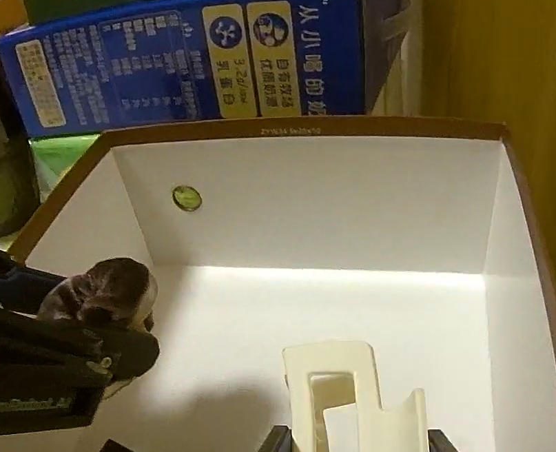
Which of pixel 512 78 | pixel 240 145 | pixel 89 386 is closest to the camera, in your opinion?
pixel 89 386

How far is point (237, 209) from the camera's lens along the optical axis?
0.336 metres

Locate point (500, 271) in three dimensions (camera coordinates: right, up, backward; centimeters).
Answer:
(12.2, -2.3, -26.5)

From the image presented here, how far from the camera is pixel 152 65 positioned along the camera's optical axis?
1.061 feet

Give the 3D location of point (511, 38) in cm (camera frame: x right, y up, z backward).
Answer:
(21.9, 19.3, -45.0)

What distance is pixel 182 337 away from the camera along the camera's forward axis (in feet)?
1.071

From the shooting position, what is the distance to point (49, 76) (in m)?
0.352

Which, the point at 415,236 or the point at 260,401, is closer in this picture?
the point at 260,401

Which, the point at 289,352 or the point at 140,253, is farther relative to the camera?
the point at 140,253

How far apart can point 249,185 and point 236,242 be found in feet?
0.162

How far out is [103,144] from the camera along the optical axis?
0.314 meters

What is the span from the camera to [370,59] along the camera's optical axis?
0.294 metres

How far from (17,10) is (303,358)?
0.401 metres

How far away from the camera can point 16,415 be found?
116mm

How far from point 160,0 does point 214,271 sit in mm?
191

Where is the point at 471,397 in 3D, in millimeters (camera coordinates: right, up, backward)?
(106, -93, -258)

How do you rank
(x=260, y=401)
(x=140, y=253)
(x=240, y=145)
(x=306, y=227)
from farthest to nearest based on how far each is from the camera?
(x=140, y=253), (x=306, y=227), (x=240, y=145), (x=260, y=401)

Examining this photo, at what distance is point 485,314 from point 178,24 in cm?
26.3

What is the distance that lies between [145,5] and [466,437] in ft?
1.030

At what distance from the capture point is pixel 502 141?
0.263 meters

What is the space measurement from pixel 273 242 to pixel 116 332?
0.178m

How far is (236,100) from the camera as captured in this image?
322mm
